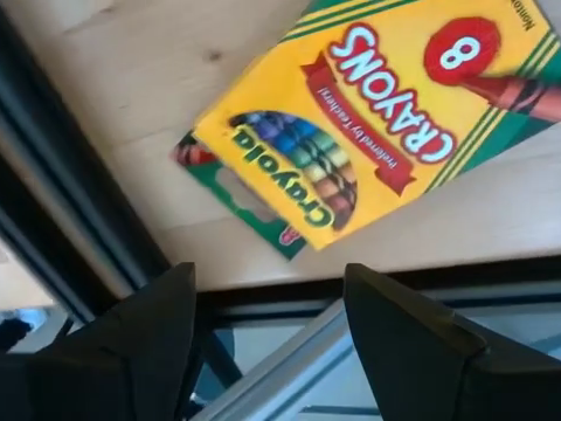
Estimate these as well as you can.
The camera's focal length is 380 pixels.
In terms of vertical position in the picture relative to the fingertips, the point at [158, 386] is further down.
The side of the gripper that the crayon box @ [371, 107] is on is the right.
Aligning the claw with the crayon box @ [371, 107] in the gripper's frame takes 1 in right and 2 in up.
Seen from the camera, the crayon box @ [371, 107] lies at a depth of 5 in.
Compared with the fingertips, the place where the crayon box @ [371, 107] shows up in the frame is higher.
